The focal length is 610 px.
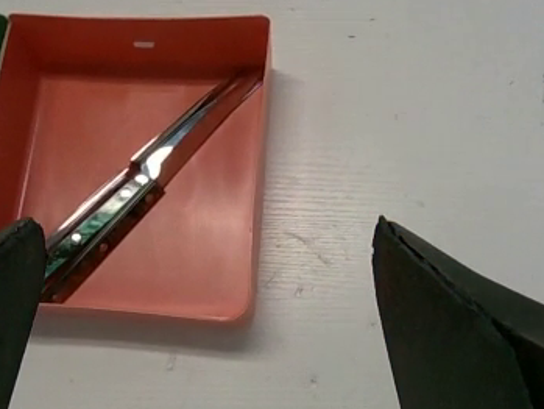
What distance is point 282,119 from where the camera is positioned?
44.6cm

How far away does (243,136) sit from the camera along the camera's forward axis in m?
0.44

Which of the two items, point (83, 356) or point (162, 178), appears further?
point (162, 178)

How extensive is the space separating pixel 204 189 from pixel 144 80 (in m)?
0.10

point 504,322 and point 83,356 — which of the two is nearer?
point 504,322

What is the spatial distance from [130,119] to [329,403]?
0.24 metres

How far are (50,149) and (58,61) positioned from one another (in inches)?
2.75

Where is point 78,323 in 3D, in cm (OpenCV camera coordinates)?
(-13.1, 8.0, 41.0)

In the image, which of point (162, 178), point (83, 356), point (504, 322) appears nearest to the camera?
point (504, 322)

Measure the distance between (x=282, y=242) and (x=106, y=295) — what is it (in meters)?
0.12

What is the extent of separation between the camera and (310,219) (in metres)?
0.42

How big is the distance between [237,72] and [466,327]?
0.38 m

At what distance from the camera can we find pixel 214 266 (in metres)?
0.42

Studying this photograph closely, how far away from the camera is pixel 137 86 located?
45.7 centimetres

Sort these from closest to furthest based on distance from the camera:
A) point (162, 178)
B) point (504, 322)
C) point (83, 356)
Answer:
point (504, 322), point (83, 356), point (162, 178)

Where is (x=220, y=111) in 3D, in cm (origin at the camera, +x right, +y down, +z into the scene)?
(-3.8, -6.8, 44.2)

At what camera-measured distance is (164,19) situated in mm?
398

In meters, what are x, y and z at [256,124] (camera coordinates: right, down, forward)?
(-0.012, -0.059, 0.443)

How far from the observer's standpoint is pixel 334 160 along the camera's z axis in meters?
0.44

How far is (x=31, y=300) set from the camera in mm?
140

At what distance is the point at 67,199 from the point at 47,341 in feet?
0.33

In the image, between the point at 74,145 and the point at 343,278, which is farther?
the point at 74,145

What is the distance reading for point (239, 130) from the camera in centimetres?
44.3
